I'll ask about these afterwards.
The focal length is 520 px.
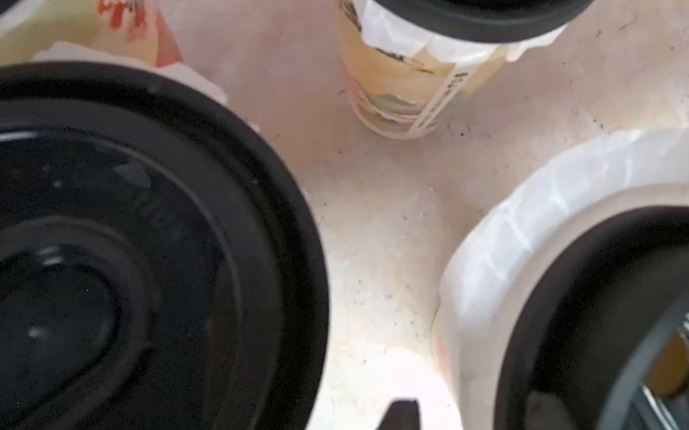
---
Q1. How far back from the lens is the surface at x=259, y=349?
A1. About 9.5 centimetres from the camera.

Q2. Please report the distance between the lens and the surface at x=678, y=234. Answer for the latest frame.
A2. It's 10.2 centimetres away.

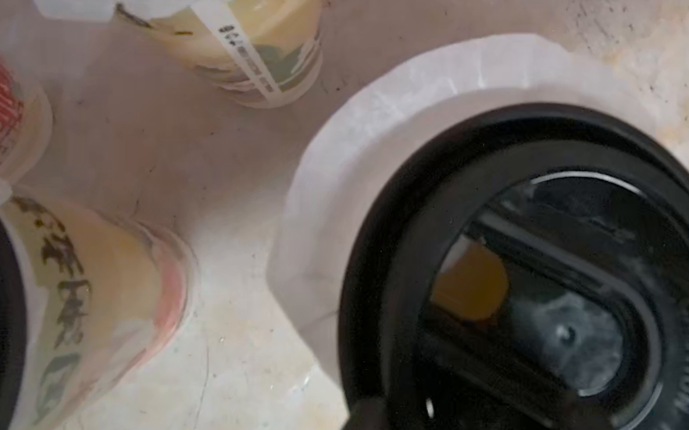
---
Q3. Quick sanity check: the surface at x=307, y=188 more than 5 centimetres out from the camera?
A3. yes

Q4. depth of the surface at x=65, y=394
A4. 15.4 centimetres or so.

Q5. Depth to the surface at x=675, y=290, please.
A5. Around 9.6 centimetres.

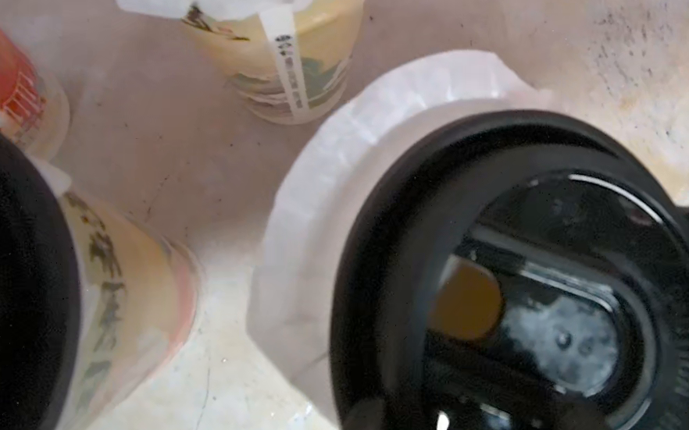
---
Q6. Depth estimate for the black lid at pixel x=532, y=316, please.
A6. The camera is 10.1 centimetres from the black lid at pixel x=532, y=316.

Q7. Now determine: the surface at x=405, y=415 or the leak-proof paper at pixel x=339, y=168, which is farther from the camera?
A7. My answer is the leak-proof paper at pixel x=339, y=168.

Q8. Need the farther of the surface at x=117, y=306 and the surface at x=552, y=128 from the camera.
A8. The surface at x=117, y=306 is the farther one.

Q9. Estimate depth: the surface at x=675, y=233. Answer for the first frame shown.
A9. Depth: 10.2 centimetres.

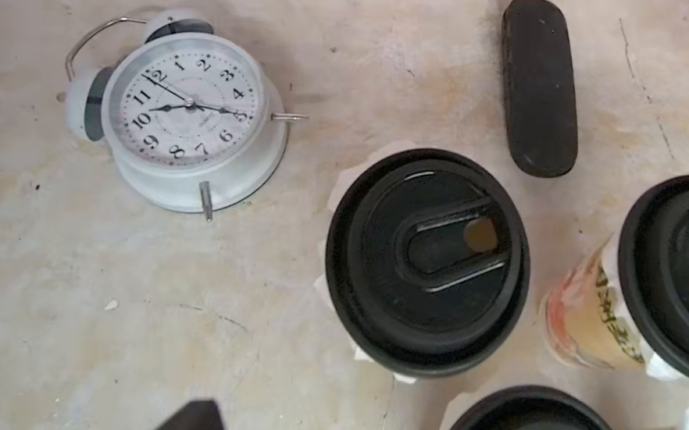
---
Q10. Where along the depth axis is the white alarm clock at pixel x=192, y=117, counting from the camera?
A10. The camera is 39.0 centimetres from the white alarm clock at pixel x=192, y=117.

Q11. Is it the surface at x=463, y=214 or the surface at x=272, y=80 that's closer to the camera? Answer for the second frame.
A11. That would be the surface at x=463, y=214.

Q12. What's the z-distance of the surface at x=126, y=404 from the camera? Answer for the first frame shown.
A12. Around 9.4 centimetres.

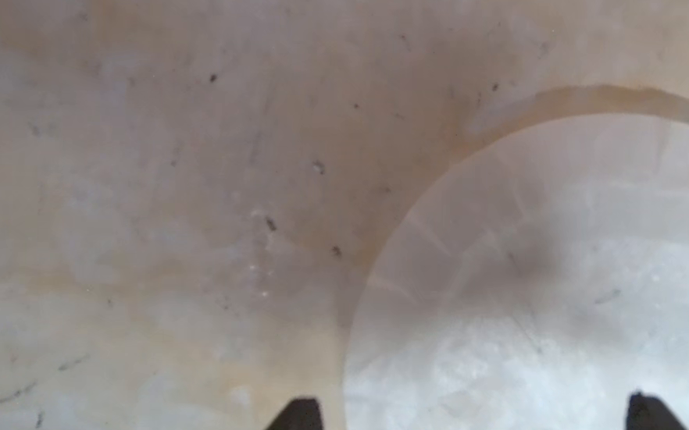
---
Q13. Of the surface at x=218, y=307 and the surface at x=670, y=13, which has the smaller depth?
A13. Closer: the surface at x=670, y=13

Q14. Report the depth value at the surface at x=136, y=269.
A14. The surface at x=136, y=269 sits about 13.6 centimetres away.

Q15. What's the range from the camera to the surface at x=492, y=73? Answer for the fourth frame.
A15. It's roughly 44.6 centimetres from the lens.

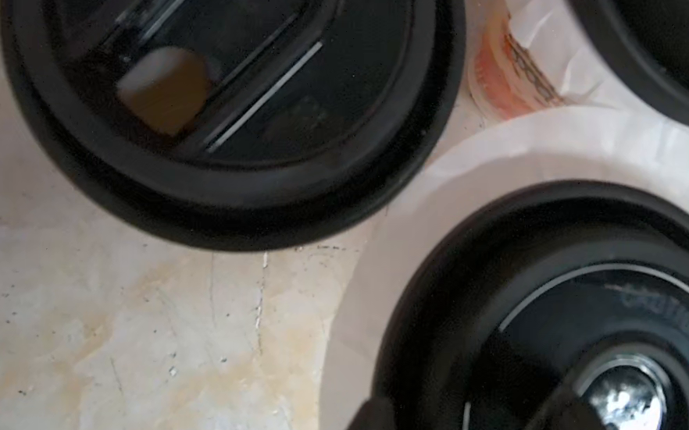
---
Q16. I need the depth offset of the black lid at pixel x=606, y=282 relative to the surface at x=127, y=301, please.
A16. Around -19.8 centimetres, I think.

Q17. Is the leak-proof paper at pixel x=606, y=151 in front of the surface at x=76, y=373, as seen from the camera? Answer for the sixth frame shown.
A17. yes

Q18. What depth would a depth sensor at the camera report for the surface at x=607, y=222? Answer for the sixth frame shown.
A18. It's about 9.5 centimetres away.

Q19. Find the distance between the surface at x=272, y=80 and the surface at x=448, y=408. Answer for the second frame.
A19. ~17.1 centimetres

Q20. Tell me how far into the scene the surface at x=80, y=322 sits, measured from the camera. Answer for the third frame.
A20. Roughly 11.8 centimetres from the viewpoint.

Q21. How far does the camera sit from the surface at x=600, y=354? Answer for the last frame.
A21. Looks like 9.0 centimetres.

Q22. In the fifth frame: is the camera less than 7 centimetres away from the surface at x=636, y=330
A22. no

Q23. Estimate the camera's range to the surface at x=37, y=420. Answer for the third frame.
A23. 11.0 centimetres.

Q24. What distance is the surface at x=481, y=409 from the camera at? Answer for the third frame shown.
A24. About 10.0 centimetres.

